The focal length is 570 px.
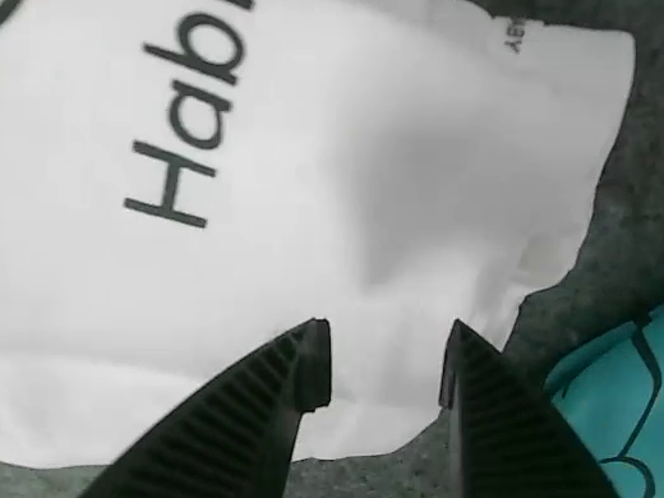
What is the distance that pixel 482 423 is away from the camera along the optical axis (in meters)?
0.095

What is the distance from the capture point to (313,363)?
0.120 m

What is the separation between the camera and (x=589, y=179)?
4.87 inches

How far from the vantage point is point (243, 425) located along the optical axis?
98mm

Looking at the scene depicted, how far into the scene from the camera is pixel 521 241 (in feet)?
0.453

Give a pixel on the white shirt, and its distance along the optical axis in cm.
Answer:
(331,169), 13.4 cm

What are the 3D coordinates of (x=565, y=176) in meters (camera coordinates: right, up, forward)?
(0.052, 0.016, 0.125)

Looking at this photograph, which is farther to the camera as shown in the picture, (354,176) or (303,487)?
(303,487)

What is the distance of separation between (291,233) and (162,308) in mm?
42

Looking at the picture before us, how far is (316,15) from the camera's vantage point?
0.120m

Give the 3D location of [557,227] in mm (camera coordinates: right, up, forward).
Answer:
(53, 5, 133)

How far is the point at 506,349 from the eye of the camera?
177mm

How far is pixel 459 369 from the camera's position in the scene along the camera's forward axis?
0.109 metres

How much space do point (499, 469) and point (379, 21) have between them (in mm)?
88

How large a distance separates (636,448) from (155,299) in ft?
0.490

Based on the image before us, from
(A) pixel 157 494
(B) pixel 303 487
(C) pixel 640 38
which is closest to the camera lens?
(A) pixel 157 494

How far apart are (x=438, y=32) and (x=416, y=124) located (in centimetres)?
1.9

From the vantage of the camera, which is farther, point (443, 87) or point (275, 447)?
point (443, 87)
